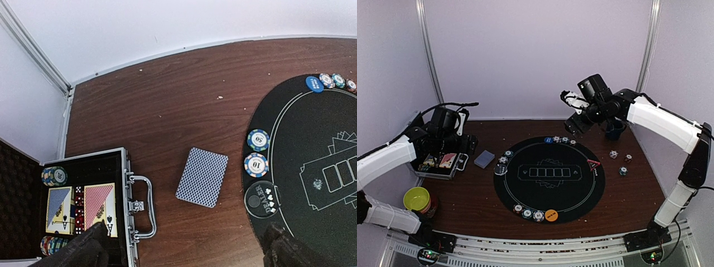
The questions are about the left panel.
deeper object, the surface at 198,228 vs the surface at 151,171 - The surface at 151,171.
the surface at 291,164 camera range - 28.6 centimeters.
distance from camera to the black dealer disc at 262,200 - 26.4 centimeters.
the black dealer disc at 262,200 to the surface at 342,78 straight line - 37.9 centimeters.
farther from lens, the surface at 342,78 or the surface at 66,222 - The surface at 342,78.
measured distance the surface at 66,222 to the surface at 103,98 - 28.9 centimeters.
the surface at 151,171 ↔ the surface at 291,164 distance - 24.4 centimeters.
the surface at 89,71 observed depth - 48.1 centimeters.
